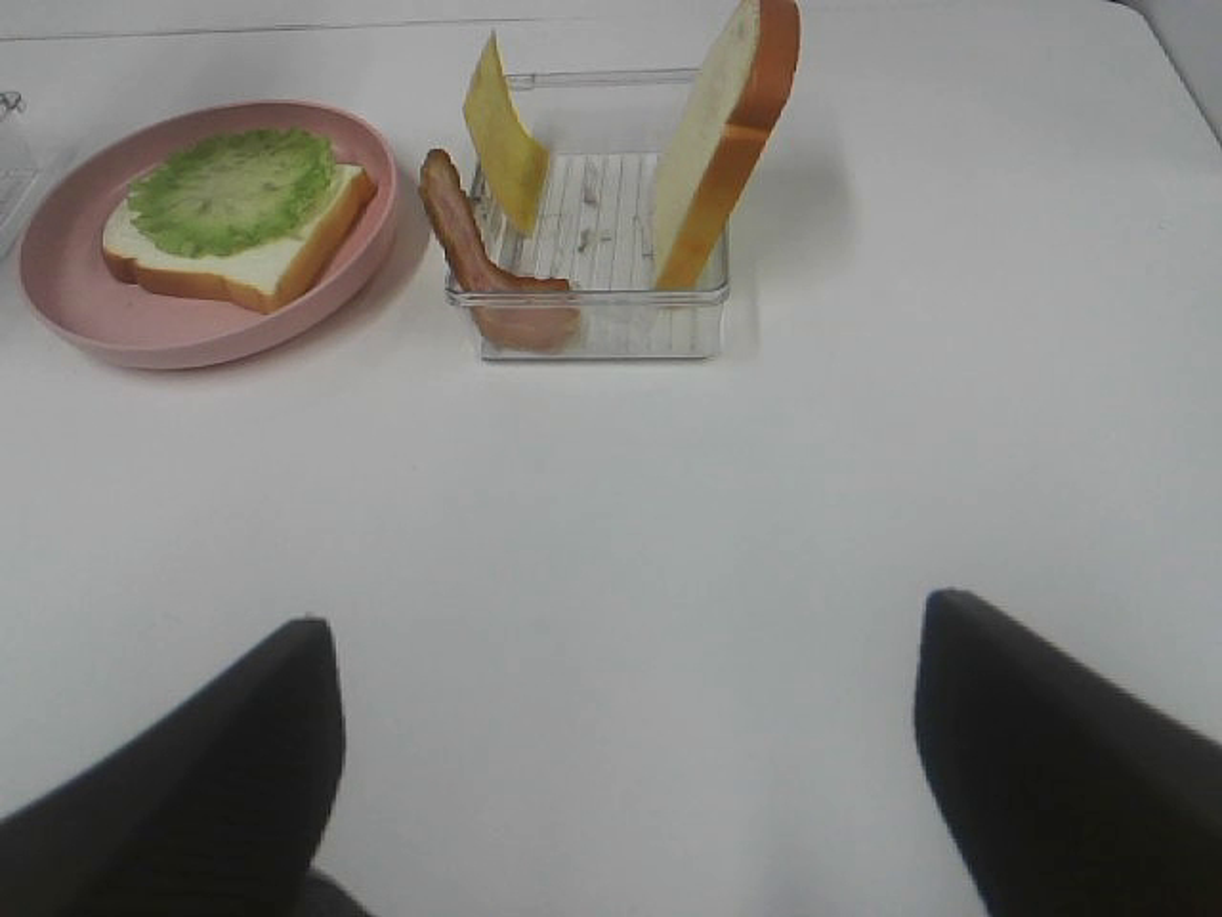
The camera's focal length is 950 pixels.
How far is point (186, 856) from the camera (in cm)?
8.0
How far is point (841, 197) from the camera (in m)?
0.545
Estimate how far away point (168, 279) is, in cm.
51.2
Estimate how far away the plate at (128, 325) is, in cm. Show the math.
Real span ≈ 20.1 cm
Edge pixels: (28, 297), (398, 174)
Span in the image = √((398 - 28)² + (297 - 174)²) = 390 px
Distance = focal length × real span / span in the image = 950 × 20.1 / 390 = 49.0 cm
